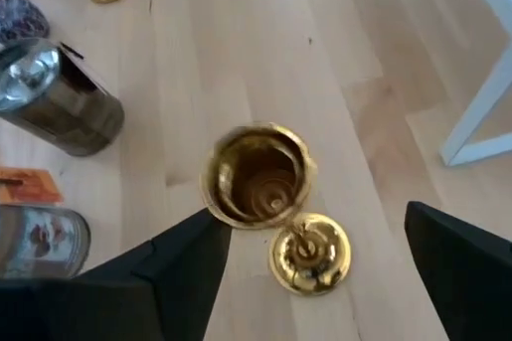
**With 12 o'clock as straight ahead, which is closer to the direction of the silver tin lid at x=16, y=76 for a viewer in front of the camera looking back at it: 3 o'clock or 9 o'clock?**
3 o'clock

**If the wrist turned the camera away from the silver tin lid, would it be turning left or right?**
right

